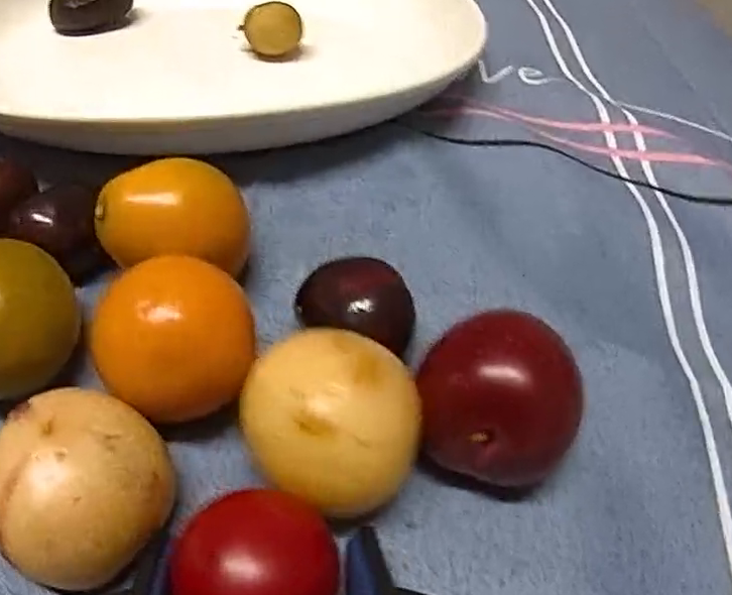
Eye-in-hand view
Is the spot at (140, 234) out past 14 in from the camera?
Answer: No.
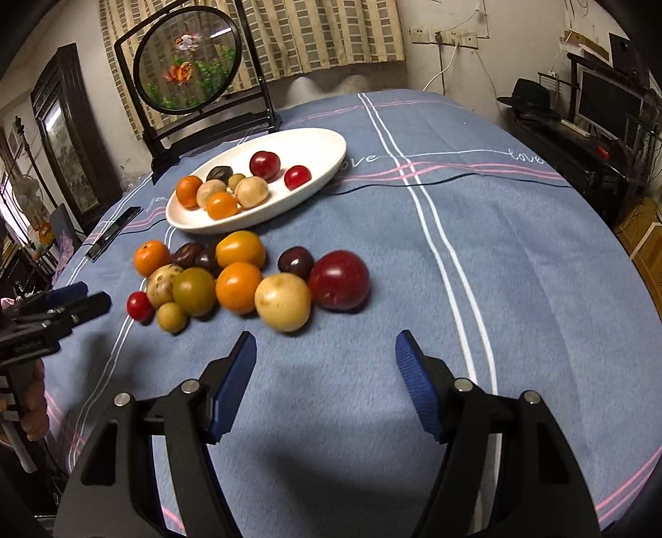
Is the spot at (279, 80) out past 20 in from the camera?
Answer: Yes.
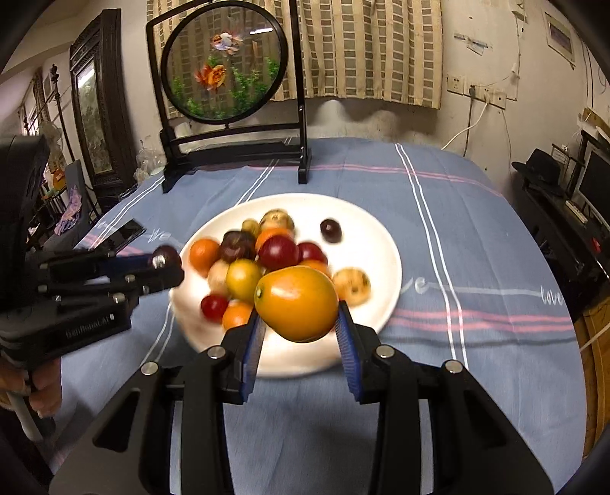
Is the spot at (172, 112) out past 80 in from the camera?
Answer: No.
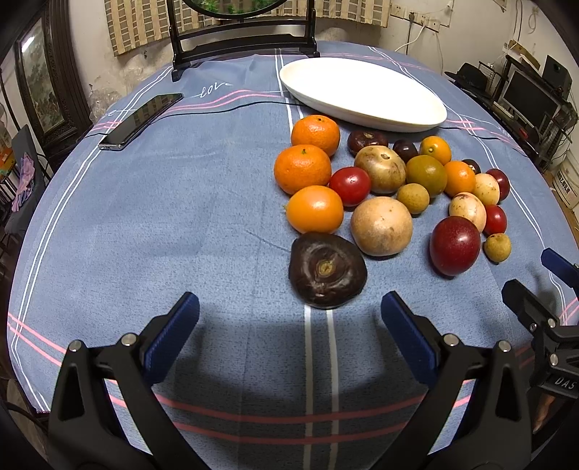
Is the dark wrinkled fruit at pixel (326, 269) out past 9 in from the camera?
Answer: No.
